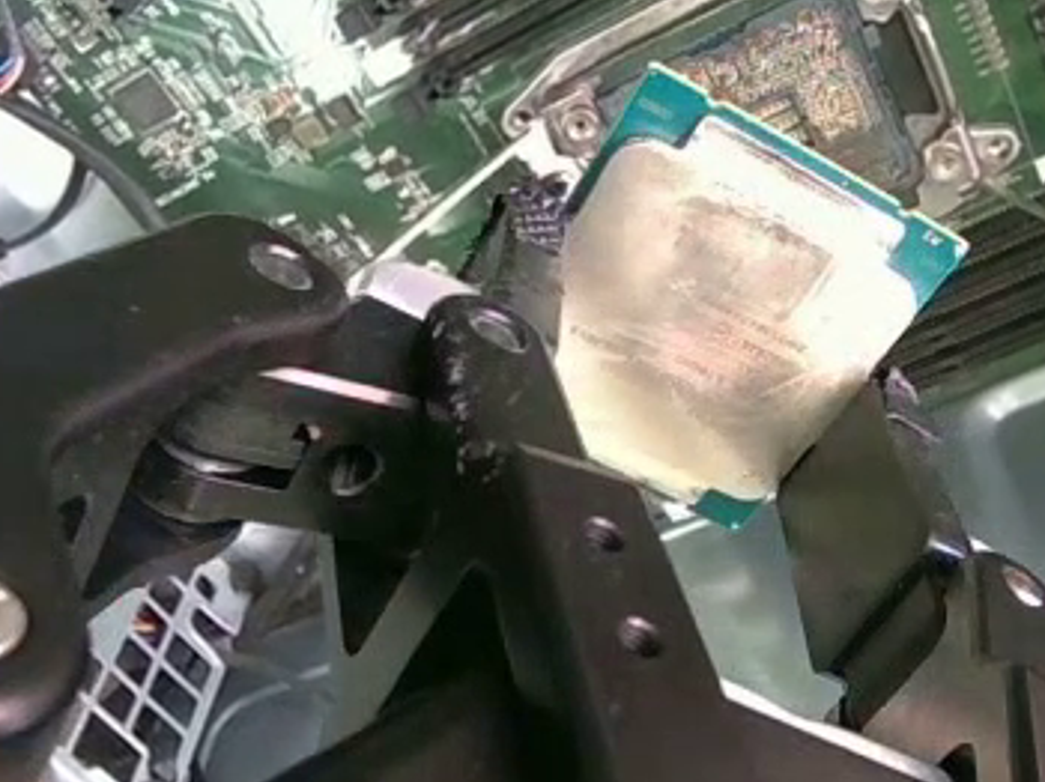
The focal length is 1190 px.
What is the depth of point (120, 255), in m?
0.09
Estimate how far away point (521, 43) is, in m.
0.26
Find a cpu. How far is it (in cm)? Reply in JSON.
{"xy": [715, 317], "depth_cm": 14.5}
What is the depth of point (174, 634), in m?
0.34
